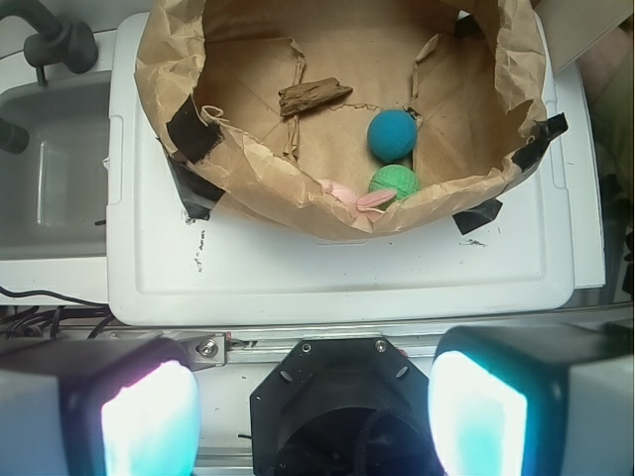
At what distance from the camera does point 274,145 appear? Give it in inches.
11.2 inches.
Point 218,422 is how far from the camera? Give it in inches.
The camera is 10.8 inches from point 218,422.
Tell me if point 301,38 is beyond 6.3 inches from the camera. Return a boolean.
true
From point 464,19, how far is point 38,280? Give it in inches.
About 17.7 inches apart.
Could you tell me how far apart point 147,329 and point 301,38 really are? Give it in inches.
I'd say 11.6 inches.
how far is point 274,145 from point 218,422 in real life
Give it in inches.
Roughly 9.6 inches.
